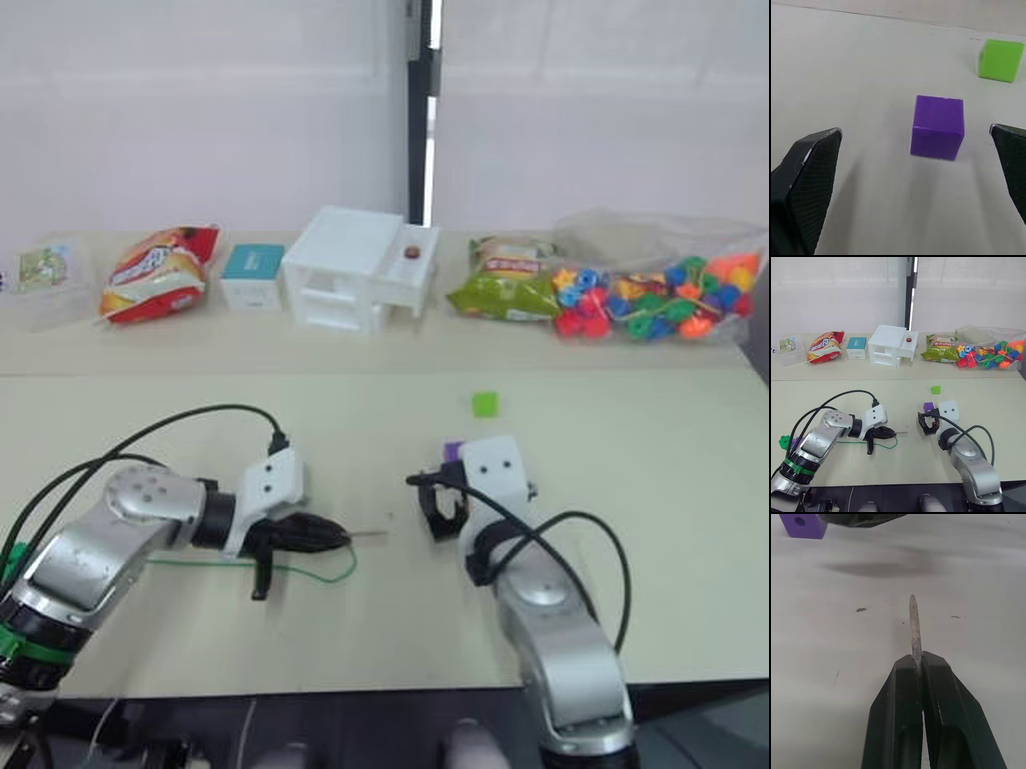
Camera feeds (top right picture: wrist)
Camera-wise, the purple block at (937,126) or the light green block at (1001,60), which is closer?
purple block
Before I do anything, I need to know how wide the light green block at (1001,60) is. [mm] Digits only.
32
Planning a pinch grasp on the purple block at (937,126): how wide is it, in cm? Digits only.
2.7
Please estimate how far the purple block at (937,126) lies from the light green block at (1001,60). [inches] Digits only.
4.0
